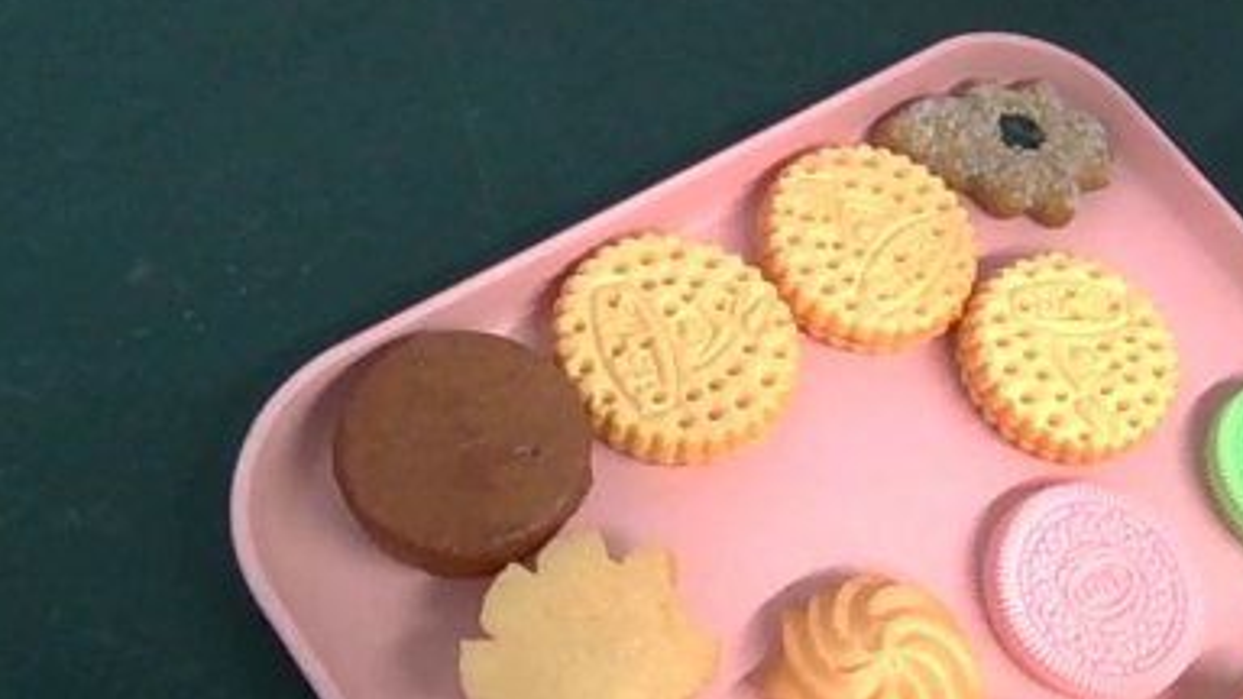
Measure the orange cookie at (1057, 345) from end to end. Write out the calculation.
Actual size ~ 4.5 cm
Endpoints: (1007, 269), (1127, 449)
Size in the image = sqrt((1127 - 1007)**2 + (449 - 269)**2) = 216 px
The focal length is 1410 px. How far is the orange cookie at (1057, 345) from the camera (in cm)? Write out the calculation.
Depth = focal length * actual size / size in the image = 1410 * 4.5 / 216 = 29.4 cm
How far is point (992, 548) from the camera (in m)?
0.273
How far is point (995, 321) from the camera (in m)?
0.290
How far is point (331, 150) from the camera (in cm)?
28.5
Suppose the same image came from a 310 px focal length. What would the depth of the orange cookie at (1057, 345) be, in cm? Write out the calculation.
Depth = focal length * actual size / size in the image = 310 * 4.5 / 216 = 6.5 cm
